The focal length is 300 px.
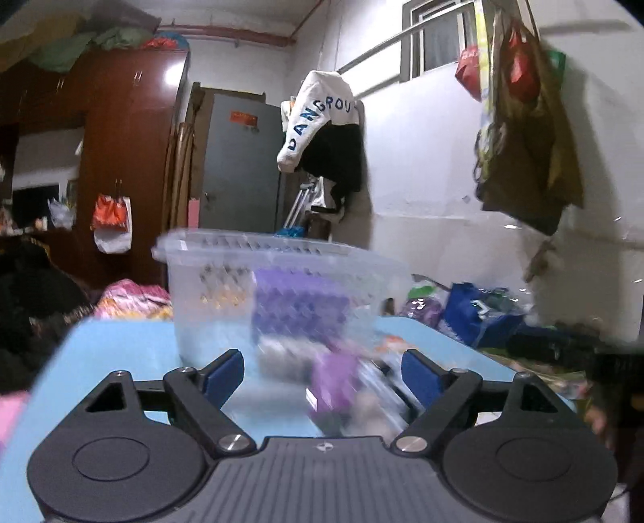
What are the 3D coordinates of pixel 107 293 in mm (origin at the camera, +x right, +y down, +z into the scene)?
(-947, 31, 1071)

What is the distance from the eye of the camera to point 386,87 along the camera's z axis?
4.159ft

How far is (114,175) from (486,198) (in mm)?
2433

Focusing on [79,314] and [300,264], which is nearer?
[300,264]

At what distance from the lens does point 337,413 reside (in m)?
0.187

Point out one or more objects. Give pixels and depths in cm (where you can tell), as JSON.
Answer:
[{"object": "clear perforated plastic basket", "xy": [209, 262]}, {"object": "purple plastic-wrapped tissue pack", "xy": [300, 305], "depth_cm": 31.2}, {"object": "light blue table", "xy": [120, 345], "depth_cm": 29.1}]

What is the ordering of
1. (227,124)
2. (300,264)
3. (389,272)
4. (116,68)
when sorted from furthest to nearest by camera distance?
(227,124)
(116,68)
(389,272)
(300,264)

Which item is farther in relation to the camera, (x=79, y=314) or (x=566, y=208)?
(x=79, y=314)

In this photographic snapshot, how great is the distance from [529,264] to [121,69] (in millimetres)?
2921

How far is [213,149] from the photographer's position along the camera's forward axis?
7.743ft

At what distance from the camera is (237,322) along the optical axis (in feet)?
0.961

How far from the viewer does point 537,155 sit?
52.4cm

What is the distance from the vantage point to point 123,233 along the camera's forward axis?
191.0 centimetres

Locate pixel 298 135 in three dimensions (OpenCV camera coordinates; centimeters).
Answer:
(-11.5, -68.0, 123.3)

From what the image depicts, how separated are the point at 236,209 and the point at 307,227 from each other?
3.305ft

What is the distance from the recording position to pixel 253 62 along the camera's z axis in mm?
2456

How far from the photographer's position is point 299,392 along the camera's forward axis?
27.4cm

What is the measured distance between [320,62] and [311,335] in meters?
2.429
